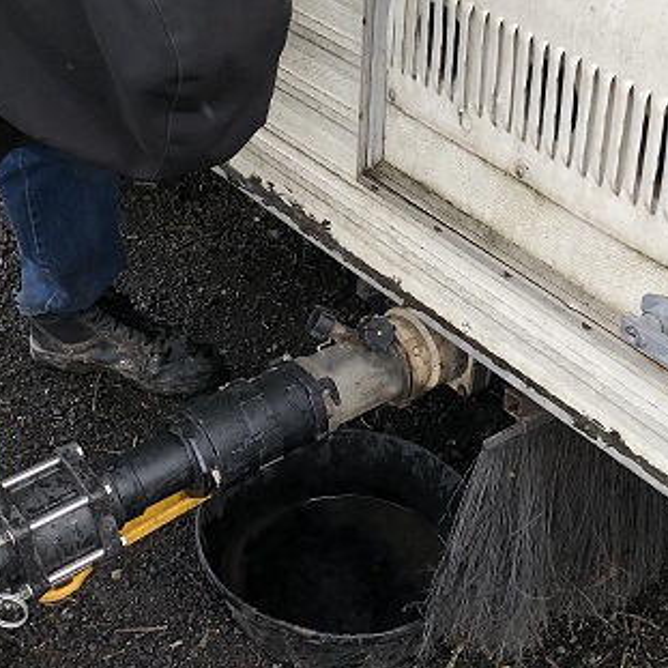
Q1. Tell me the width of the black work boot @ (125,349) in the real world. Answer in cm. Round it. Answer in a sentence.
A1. The width across the black work boot @ (125,349) works out to 10 centimetres.

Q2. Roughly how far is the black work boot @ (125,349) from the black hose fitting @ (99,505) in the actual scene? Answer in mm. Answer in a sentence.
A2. Measured in 3D, the distance from the black work boot @ (125,349) to the black hose fitting @ (99,505) is 669 millimetres.

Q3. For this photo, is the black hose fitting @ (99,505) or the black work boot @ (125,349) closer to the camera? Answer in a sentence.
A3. Between the black hose fitting @ (99,505) and the black work boot @ (125,349), the one closer to the camera is the black hose fitting.

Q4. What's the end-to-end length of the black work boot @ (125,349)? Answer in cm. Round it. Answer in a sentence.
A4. The real-world length of the black work boot @ (125,349) comes to approximately 28 centimetres.

